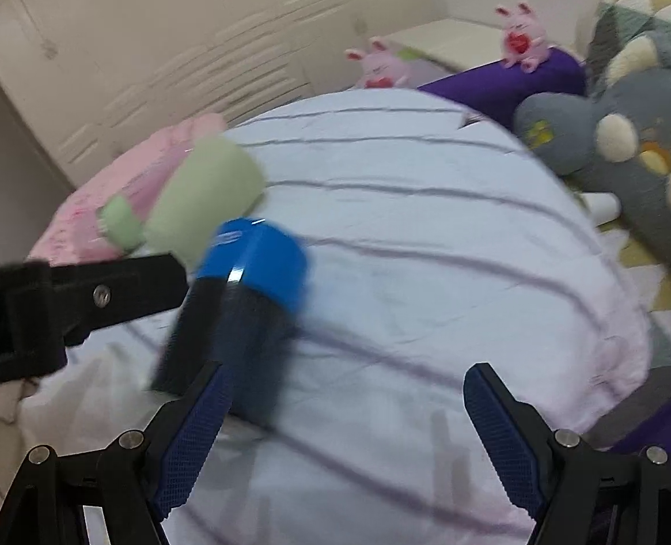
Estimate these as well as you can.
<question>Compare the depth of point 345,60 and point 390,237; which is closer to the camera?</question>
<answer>Point 390,237</answer>
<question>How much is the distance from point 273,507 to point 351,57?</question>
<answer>27.6 in</answer>
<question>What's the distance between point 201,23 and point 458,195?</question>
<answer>74.5 in</answer>
